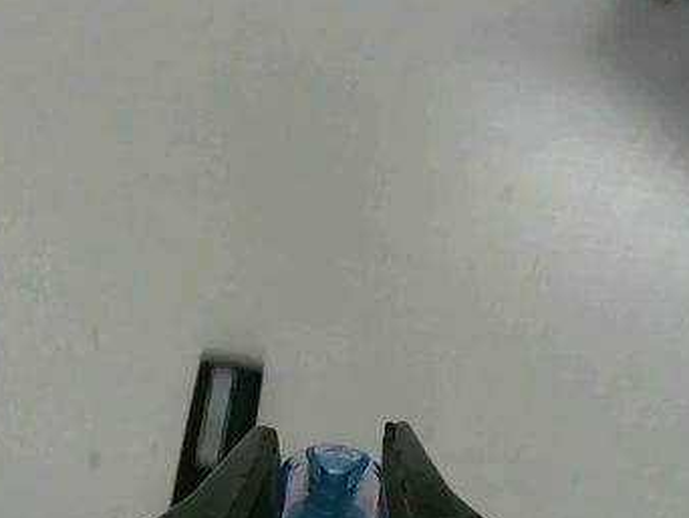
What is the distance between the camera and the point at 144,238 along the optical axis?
314mm

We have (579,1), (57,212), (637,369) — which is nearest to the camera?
(637,369)

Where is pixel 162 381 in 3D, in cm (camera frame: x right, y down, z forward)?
(-7.0, 4.8, 30.5)

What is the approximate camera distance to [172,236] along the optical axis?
31.2 cm

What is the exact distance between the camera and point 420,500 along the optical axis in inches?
3.94

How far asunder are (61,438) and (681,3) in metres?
0.28

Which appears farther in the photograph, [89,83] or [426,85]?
[89,83]

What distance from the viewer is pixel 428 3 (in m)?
0.31

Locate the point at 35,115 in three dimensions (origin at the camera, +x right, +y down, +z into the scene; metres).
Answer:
(-0.124, -0.057, 0.329)

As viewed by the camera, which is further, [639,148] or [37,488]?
[37,488]

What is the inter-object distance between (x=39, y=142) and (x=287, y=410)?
0.485 feet

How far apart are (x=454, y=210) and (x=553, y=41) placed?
7.1 centimetres

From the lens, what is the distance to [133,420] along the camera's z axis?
1.001ft

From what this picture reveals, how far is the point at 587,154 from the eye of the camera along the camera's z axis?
0.29m

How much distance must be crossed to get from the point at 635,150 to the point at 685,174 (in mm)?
19

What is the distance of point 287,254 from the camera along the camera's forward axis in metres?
0.30

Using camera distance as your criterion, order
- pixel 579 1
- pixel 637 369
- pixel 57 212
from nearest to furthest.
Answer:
pixel 637 369
pixel 579 1
pixel 57 212

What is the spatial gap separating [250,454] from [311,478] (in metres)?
0.02

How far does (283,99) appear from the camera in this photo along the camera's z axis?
0.31m

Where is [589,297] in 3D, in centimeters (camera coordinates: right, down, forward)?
(8.7, 1.4, 28.0)

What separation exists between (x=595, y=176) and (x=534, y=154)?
0.075 ft

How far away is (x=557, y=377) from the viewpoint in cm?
27.8
